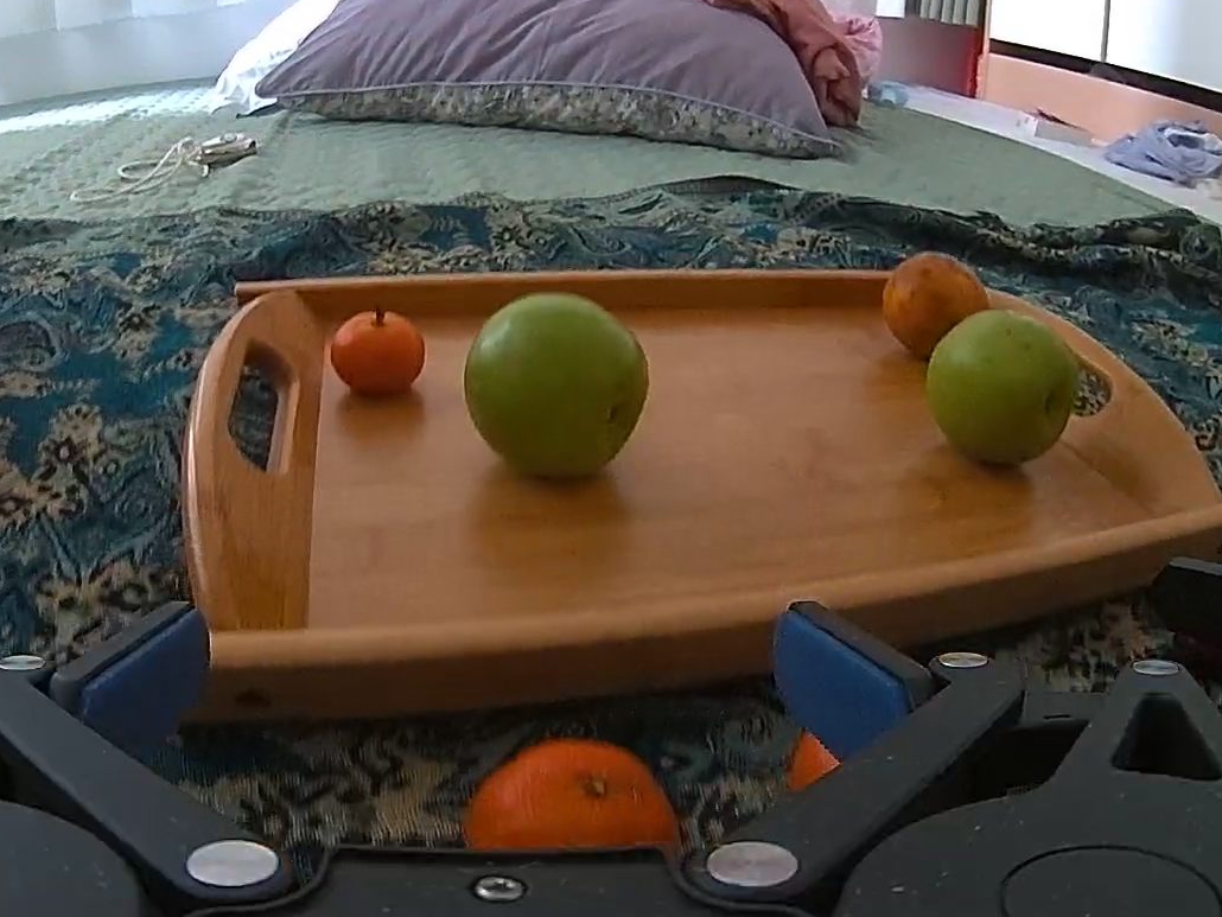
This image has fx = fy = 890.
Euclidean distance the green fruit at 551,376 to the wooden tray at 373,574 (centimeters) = 8
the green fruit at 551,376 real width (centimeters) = 6
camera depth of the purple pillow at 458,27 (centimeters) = 96
